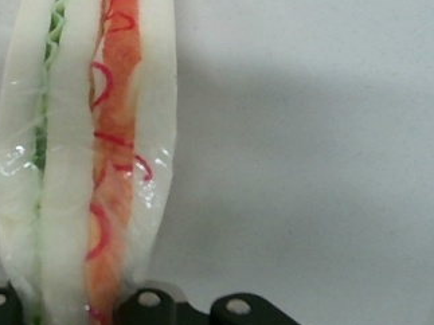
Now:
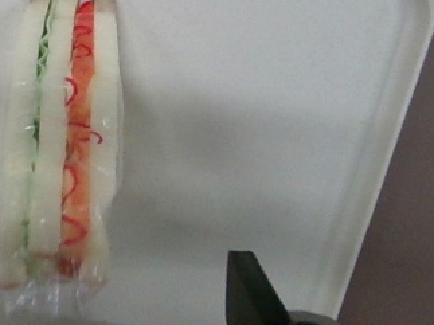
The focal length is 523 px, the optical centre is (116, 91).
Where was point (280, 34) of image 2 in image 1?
out of view
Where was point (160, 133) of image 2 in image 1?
[219, 127]
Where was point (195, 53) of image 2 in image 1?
[269, 11]
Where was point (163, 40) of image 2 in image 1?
out of view
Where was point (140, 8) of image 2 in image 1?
out of view
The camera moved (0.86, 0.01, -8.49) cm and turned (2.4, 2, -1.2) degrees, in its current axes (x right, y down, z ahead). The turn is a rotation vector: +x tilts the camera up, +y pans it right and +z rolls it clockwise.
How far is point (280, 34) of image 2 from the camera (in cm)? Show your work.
In image 1: out of view, so can't triangulate
Depth by eye ~ 28.6 cm
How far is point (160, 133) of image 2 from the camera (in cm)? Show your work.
In image 1: (219, 127)
Lens distortion: small
With the camera's turn undone = (219, 127) rotated by (-2.4, -2, 1.2) degrees = (200, 151)
Parallax in x = 200 - 160 = 40 px
Pixels from centre = 200 - 116 = 84 px
Depth = (focal length * move right - pixels from centre * move ahead) / parallax = (523 * 0.86 - 84 * (-8.49)) / 40 = (449.78 - (-713.16)) / 40 = 1162.94 / 40 = 29.1 cm
